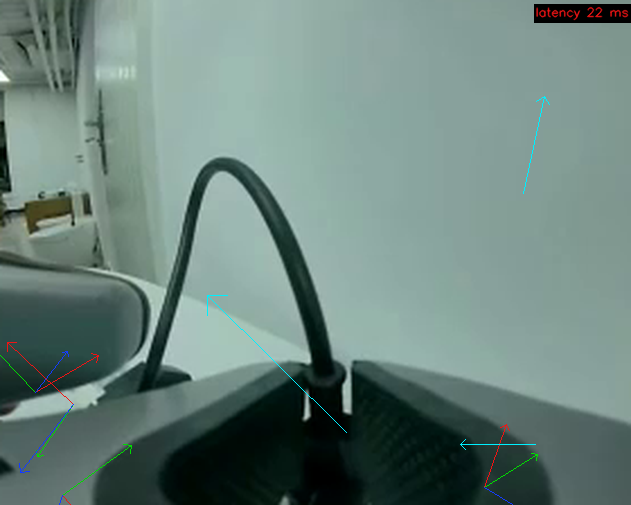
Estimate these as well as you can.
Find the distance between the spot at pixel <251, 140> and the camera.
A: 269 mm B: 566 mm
A
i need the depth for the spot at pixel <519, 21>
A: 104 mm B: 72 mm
A
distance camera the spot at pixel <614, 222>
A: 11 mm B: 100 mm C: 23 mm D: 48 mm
B
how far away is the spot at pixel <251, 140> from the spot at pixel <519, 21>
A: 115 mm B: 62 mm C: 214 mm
C
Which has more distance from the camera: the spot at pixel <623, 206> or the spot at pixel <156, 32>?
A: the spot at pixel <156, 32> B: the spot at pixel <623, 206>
A
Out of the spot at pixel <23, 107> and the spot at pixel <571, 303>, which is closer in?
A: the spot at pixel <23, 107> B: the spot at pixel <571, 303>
B
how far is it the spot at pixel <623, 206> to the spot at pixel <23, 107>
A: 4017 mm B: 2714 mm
A
